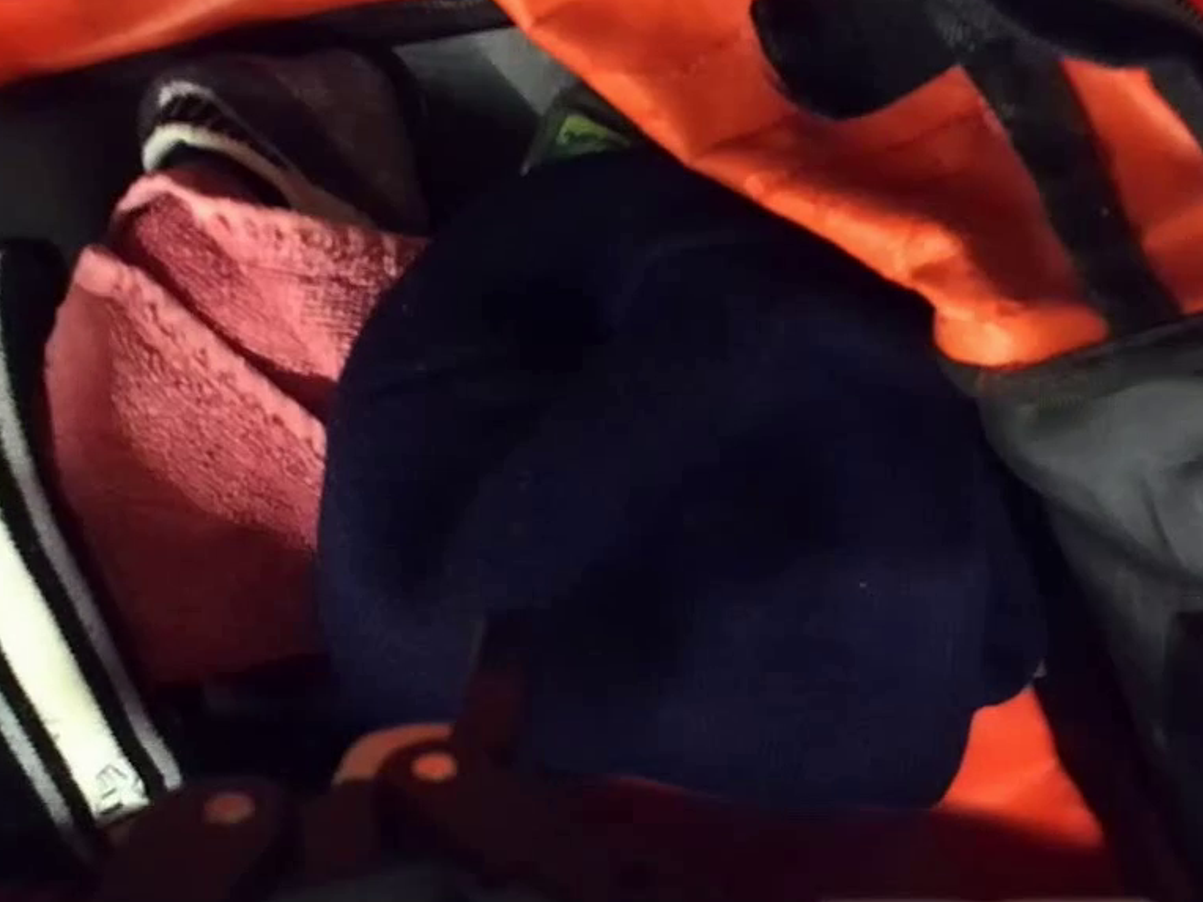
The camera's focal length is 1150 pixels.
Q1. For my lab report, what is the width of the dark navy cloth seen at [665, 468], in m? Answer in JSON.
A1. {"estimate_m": 0.164}

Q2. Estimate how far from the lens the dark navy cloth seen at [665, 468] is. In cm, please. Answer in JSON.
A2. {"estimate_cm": 24.8}

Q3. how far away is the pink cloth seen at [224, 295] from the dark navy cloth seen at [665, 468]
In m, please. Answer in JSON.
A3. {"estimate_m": 0.113}

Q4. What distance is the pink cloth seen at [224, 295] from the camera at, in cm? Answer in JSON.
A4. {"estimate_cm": 27.1}

